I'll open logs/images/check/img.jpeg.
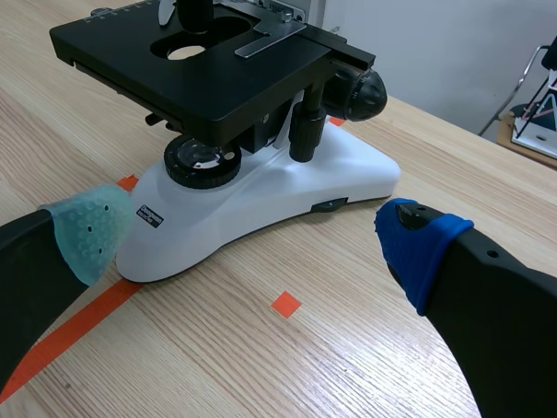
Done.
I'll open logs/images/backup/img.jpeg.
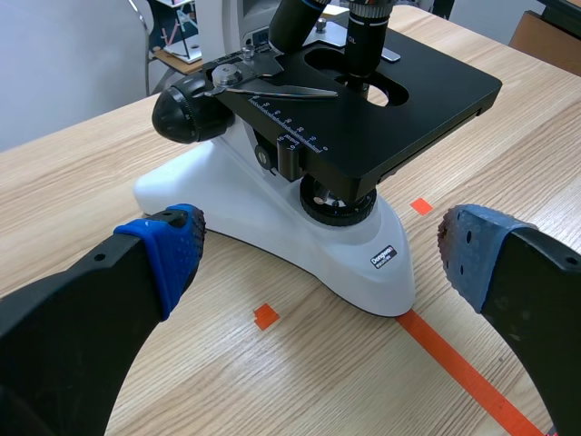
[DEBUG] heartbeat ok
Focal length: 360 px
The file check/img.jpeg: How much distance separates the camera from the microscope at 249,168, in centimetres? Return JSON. {"value_cm": 32.1}
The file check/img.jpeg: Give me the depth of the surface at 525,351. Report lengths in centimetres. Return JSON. {"value_cm": 6.9}
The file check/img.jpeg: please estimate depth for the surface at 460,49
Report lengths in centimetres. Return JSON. {"value_cm": 119.3}
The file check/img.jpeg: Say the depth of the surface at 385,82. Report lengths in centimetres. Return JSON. {"value_cm": 134.9}
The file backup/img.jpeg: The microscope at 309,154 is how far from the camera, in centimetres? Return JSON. {"value_cm": 18.8}
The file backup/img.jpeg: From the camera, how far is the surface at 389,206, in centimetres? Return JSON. {"value_cm": 32.5}
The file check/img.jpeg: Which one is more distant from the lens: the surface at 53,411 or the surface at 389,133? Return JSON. {"value": "surface at 389,133"}
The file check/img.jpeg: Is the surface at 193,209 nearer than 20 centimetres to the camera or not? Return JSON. {"value": false}
